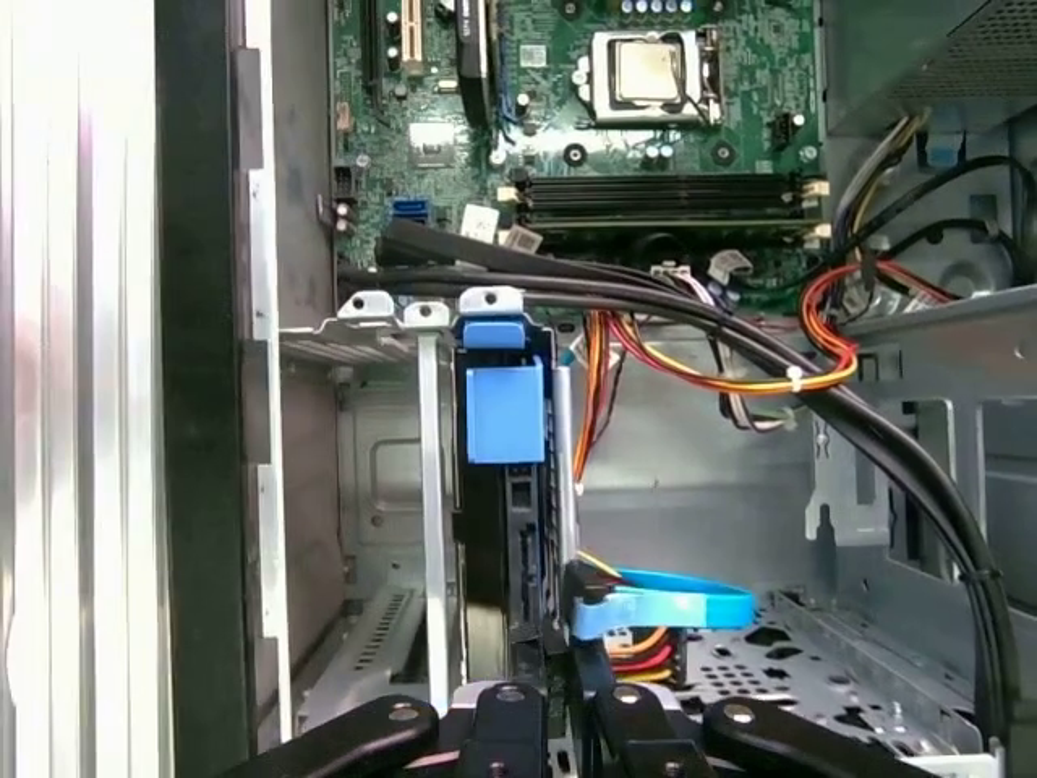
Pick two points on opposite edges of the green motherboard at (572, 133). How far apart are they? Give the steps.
Actual size ~ 24.4 cm
Opposite edges: (334, 133), (820, 133)
Apparent size = 820 - 334 = 486 px
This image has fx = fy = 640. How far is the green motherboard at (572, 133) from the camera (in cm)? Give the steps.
Depth = focal length * actual size / apparent size = 640 * 24.4 / 486 = 32.1 cm
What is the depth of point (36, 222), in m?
0.329
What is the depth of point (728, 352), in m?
0.268
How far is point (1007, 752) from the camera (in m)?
0.169
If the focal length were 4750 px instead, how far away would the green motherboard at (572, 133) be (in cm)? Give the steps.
Depth = focal length * actual size / apparent size = 4750 * 24.4 / 486 = 238.5 cm
